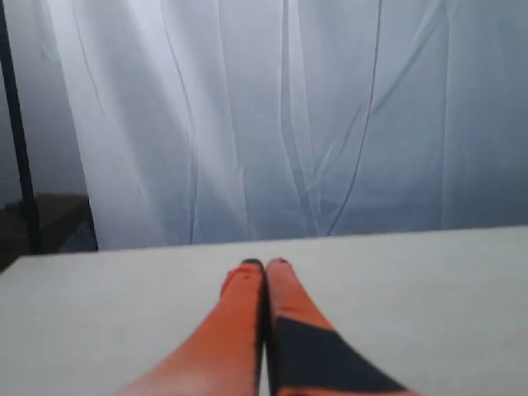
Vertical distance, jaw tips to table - 251 millimeters
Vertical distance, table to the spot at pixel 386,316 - 0 millimeters
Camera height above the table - 316 millimeters
